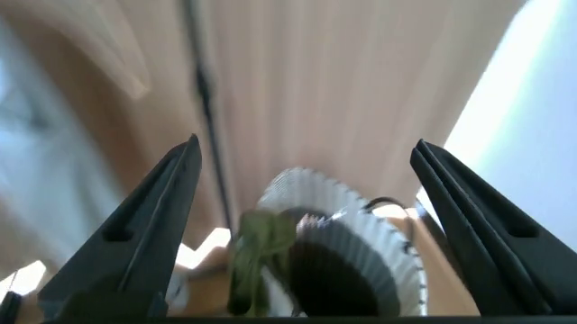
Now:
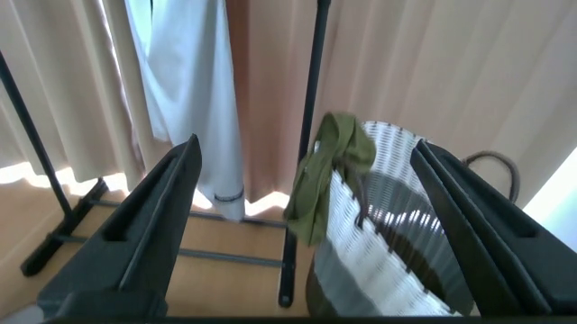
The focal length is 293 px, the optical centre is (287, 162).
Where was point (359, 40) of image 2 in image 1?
[255, 103]
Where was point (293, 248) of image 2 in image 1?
hidden
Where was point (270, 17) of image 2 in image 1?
[156, 103]
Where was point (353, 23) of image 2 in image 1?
[246, 90]
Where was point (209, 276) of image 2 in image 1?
out of view
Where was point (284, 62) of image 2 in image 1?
[185, 135]
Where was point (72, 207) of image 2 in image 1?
out of view
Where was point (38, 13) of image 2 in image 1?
out of view
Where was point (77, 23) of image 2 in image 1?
out of view
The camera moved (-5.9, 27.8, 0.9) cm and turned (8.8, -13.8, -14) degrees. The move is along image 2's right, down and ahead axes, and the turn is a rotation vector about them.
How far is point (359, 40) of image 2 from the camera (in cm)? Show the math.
Match in image 1: (255, 103)
Lens distortion: small
With the camera's turn undone = (255, 103) rotated by (-8.8, 13.8, 14) degrees = (335, 151)
Shift in y = 151 − 40 = 111 px
Pixels from centre = 151 − 162 = -11 px
Depth = (focal length × move down − pixels from centre × move ahead) ÷ shift = (293 × 27.8 − (-11) × 0.9) ÷ 111 = (8145.4 − (-9.9)) ÷ 111 = 8155.3 ÷ 111 = 73.5 cm
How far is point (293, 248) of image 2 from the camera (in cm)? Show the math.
Match in image 1: hidden, so can't triangulate
Depth ≈ 92.8 cm
